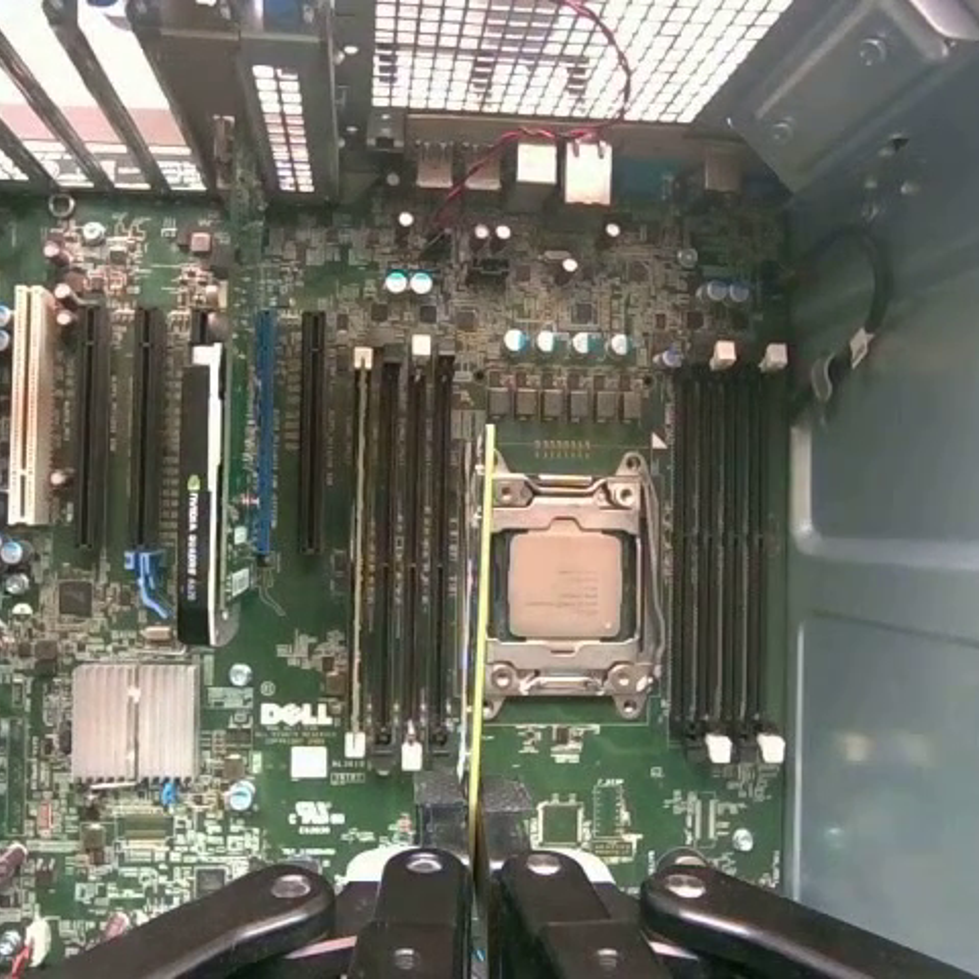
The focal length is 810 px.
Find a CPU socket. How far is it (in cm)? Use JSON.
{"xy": [568, 555], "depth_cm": 30.5}
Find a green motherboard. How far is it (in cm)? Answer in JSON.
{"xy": [245, 780], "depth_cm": 30.3}
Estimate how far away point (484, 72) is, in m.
0.248
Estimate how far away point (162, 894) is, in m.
0.300
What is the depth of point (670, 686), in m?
0.313
